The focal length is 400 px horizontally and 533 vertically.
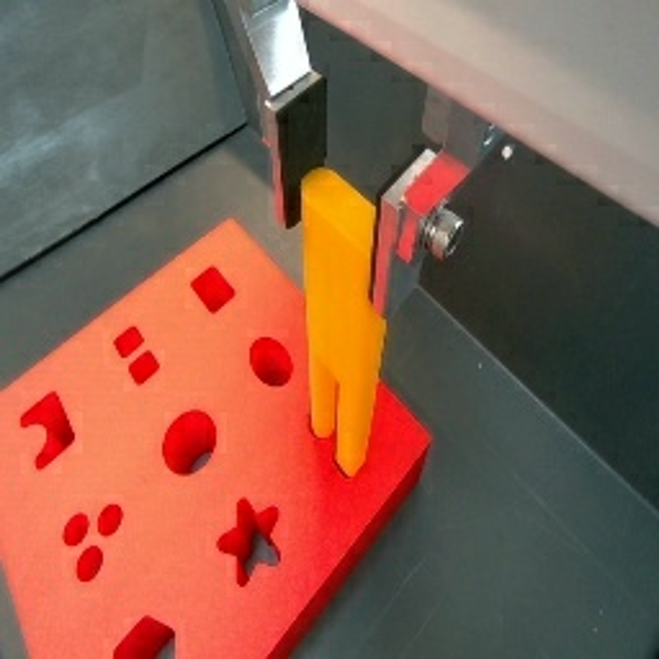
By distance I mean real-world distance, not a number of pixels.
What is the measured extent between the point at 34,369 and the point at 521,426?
1.221 feet

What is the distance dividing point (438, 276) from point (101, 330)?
284 millimetres

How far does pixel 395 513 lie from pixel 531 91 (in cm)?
25.8

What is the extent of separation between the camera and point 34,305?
1.278 feet

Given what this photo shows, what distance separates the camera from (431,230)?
0.107m

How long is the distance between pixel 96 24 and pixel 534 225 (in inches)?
18.76

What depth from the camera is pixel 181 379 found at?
28.7cm

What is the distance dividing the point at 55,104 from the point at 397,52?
0.479m

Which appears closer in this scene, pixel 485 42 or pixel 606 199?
pixel 485 42

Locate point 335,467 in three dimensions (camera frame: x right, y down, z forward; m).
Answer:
(0.009, 0.065, 0.254)

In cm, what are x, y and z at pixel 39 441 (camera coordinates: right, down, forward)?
(-19.0, 5.7, 26.8)

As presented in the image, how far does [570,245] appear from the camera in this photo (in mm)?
266

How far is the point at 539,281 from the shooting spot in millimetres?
292

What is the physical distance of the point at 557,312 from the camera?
290 millimetres

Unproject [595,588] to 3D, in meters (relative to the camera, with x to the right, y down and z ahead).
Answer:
(0.179, 0.127, 0.261)

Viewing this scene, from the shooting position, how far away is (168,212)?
44.5 cm

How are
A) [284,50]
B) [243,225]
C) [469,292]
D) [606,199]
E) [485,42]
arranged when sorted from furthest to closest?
[243,225] > [469,292] > [606,199] > [284,50] > [485,42]

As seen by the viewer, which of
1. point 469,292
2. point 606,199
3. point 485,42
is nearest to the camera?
point 485,42

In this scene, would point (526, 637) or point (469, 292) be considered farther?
point (469, 292)

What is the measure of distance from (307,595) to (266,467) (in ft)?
0.205

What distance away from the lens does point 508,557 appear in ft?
0.890

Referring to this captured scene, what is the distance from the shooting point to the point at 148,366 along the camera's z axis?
0.304 m

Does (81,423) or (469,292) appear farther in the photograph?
(469,292)
